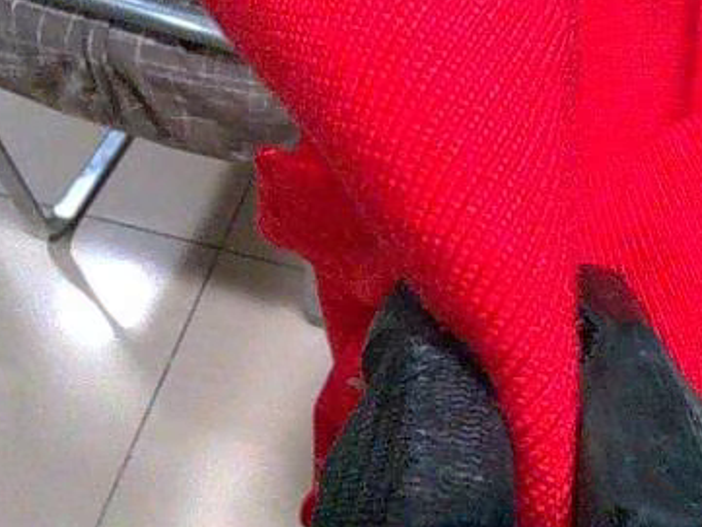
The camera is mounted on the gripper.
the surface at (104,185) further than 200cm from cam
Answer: No
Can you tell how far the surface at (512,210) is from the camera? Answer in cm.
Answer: Maybe 6cm.
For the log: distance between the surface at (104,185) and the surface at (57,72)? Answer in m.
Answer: About 0.41m.
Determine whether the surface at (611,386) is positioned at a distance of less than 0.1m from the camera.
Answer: Yes
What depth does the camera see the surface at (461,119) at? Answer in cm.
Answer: Roughly 7cm from the viewpoint.
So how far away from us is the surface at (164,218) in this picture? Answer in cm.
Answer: It's 105cm away.
